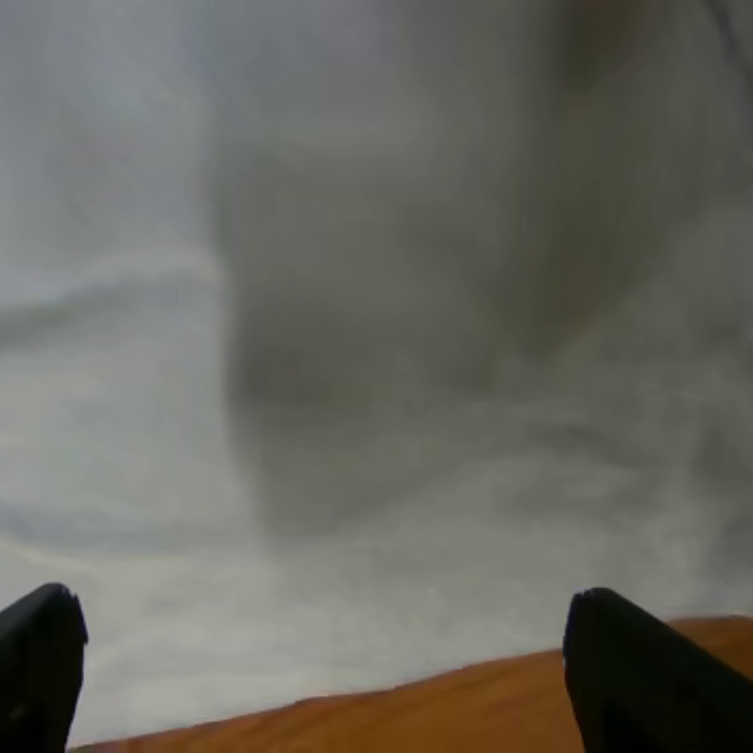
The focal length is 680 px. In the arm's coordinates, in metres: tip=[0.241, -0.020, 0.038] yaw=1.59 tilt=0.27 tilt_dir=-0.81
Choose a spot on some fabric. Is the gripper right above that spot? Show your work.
Fabric: at (285, 314)
Where the gripper would land: (372, 412)
Gap right in the image ≈ -0.018 m
Gap up in the image ≈ 0.020 m
Image right, in the arm's axes = (cos(yaw), sin(yaw)) = (cos(1.59), sin(1.59)) = (-0.019, 1.000)
Image up, in the arm's axes = (-sin(yaw), cos(yaw)) = (-1.000, -0.019)
Move = gap right × image right + gap up × image up = -0.018 × (-0.019, 1.000) + 0.020 × (-1.000, -0.019) = (-0.020, -0.018) m
Goal = tip + move = (0.241, -0.020) + (-0.020, -0.018) = (0.221, -0.038) m
Distance to move = √((-0.020)² + (-0.018)²) = 0.027 m
Lined up (within 0.02 m)? 0.027 ≥ 0.02, so no
